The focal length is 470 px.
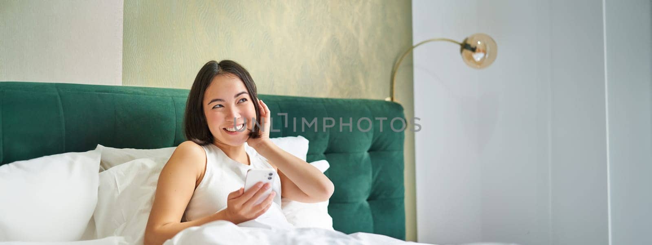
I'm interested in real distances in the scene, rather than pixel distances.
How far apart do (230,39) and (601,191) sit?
185 centimetres

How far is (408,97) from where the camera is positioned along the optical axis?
102 inches

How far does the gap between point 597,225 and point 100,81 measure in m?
2.25

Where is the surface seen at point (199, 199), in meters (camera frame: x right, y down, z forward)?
(-0.33, 0.20, 1.24)

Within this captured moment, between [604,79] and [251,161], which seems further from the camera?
[604,79]

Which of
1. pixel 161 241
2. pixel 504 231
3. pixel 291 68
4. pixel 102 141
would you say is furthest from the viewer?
pixel 504 231

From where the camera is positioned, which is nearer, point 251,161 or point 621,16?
point 251,161

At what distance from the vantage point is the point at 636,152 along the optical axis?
2178 mm

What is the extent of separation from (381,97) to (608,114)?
1078 mm

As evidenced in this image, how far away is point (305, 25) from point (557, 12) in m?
1.27

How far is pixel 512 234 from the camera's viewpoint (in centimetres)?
250

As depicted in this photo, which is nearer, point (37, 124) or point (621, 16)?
point (37, 124)

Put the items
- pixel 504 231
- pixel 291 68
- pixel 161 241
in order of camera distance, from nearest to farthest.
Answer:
1. pixel 161 241
2. pixel 291 68
3. pixel 504 231

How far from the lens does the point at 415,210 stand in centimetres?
264

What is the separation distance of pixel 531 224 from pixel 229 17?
1.83m

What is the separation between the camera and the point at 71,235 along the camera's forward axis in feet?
3.79

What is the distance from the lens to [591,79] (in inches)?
88.4

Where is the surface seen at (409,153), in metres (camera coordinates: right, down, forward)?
(0.46, 0.17, 2.60)

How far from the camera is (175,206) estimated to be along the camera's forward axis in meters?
1.14

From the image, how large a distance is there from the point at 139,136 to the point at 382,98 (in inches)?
52.8

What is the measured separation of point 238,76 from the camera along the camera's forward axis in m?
1.36

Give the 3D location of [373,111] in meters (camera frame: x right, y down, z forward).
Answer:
(0.21, -0.05, 2.13)

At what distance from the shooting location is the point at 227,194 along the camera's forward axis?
1.26 metres
